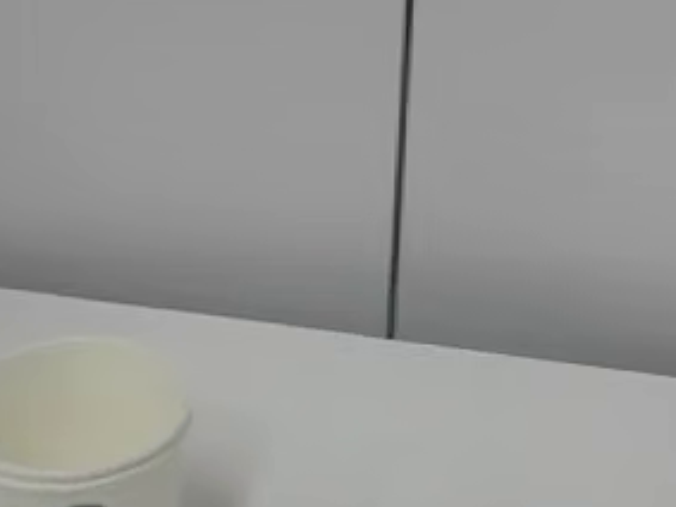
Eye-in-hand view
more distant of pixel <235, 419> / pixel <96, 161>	pixel <96, 161>
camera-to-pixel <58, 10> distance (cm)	57
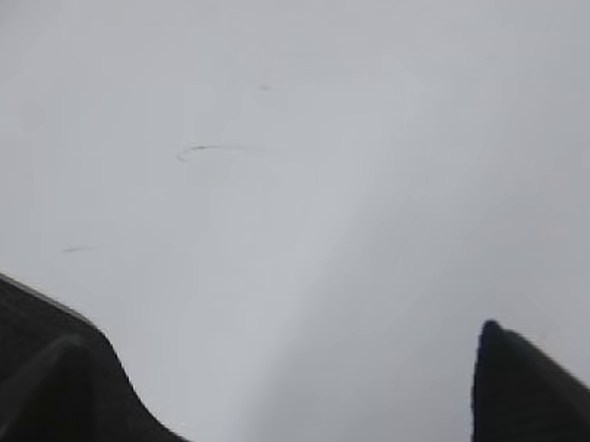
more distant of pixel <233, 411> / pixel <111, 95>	pixel <111, 95>
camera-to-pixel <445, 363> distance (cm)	32
